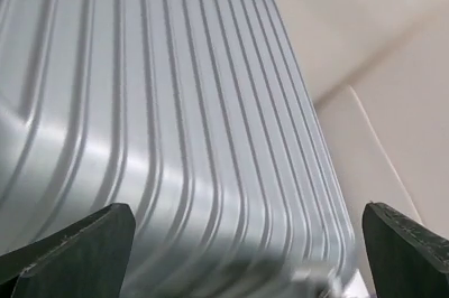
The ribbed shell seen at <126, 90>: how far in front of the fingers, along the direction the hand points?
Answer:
114 mm
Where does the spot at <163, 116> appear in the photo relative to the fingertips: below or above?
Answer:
above
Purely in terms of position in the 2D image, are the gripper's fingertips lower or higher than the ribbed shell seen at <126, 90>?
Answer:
lower
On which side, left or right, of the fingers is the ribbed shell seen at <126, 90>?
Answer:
left
